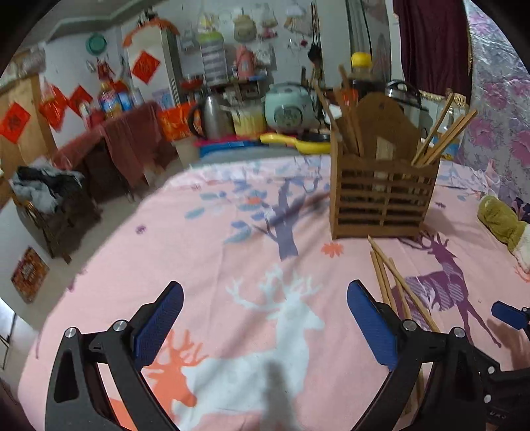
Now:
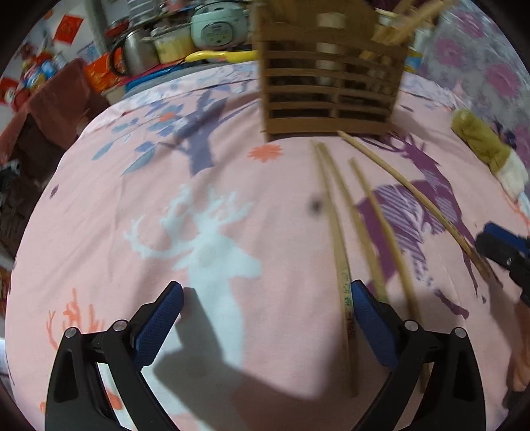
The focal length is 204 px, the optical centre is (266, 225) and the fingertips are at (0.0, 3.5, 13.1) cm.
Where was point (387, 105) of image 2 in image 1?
[420, 213]
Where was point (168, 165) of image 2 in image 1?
[260, 245]
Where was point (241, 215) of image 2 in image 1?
[315, 291]
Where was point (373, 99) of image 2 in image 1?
[410, 210]
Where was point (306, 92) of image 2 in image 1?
[365, 207]
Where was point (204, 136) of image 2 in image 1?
[289, 228]
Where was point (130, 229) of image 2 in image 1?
[232, 286]
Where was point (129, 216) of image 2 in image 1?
[230, 276]
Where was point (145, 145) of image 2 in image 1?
[239, 223]
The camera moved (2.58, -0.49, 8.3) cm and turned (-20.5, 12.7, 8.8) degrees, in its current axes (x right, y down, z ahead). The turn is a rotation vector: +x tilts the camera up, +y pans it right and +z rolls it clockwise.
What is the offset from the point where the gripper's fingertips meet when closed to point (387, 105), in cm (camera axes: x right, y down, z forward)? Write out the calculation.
Same point in image 1: (420, 213)
Lens distortion: too large to triangulate
Estimated depth ≈ 15.9 cm
Right of the camera ≈ 12.8 cm
Down from the camera ≈ -12.7 cm
Offset = (right, down, depth) - fingertips = (12.8, -12.7, 15.9) - (0.0, 3.5, 13.1) = (12.8, -16.2, 2.8) cm
Would closing now pinch that exact spot? no
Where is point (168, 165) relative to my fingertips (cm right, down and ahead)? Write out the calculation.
Same point in image 1: (260, 245)
Lens distortion: too large to triangulate
Estimated depth ≈ 17.3 cm
Right of the camera ≈ -9.4 cm
Down from the camera ≈ -5.8 cm
Offset = (right, down, depth) - fingertips = (-9.4, -5.8, 17.3) - (0.0, 3.5, 13.1) = (-9.4, -9.3, 4.2) cm
Would closing now pinch that exact spot? no
